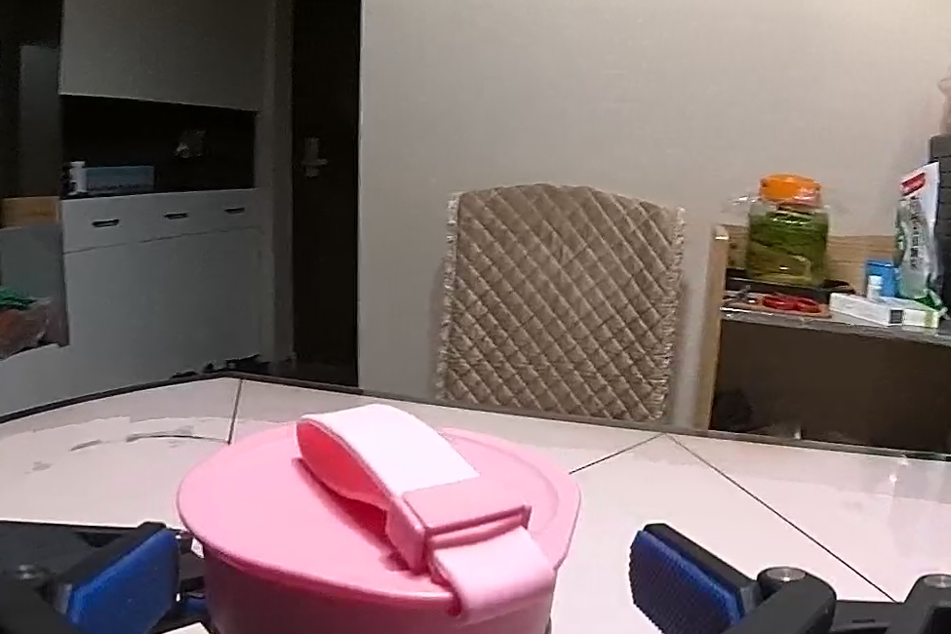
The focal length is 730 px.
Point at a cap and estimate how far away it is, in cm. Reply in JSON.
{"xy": [362, 581], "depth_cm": 11.6}
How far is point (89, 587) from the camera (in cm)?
9.7
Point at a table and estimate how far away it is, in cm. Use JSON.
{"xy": [840, 533], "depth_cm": 40.6}
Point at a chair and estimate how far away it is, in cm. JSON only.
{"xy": [562, 308], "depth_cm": 122.4}
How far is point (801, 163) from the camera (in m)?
1.133
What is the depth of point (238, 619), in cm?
12.8
